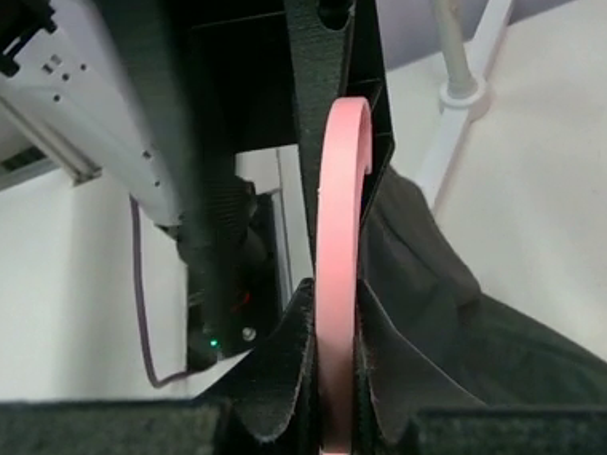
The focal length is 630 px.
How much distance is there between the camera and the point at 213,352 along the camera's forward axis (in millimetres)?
674

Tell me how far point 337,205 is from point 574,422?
80mm

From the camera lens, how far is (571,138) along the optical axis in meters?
0.644

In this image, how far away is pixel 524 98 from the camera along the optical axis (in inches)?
27.48

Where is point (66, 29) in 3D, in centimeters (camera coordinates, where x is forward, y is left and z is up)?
(49.3, 18.4, 15.4)

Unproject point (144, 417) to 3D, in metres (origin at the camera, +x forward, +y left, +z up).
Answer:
(0.034, 0.008, -0.010)

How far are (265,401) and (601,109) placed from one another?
0.674 metres

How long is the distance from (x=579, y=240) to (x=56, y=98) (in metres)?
0.474

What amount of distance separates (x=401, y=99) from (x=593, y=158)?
0.820 ft

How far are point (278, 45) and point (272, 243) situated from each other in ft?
1.801

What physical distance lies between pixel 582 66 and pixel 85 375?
66.1 cm

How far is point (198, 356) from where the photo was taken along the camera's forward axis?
67.8 cm

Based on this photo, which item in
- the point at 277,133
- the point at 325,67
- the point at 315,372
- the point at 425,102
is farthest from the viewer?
the point at 425,102

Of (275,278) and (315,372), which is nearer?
(315,372)

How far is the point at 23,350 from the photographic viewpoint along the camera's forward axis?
0.778 meters

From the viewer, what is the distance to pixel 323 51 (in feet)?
0.488

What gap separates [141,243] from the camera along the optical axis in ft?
2.660

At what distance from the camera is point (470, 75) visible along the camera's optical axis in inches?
26.94

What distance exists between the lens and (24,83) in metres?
0.480

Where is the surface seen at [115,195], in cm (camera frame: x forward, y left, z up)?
(87.5, 25.5, 4.4)

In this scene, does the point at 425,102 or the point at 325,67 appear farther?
the point at 425,102

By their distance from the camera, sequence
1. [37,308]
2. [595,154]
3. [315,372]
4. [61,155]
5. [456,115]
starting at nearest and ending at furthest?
[315,372] < [595,154] < [456,115] < [37,308] < [61,155]

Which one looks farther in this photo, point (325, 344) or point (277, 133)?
point (277, 133)
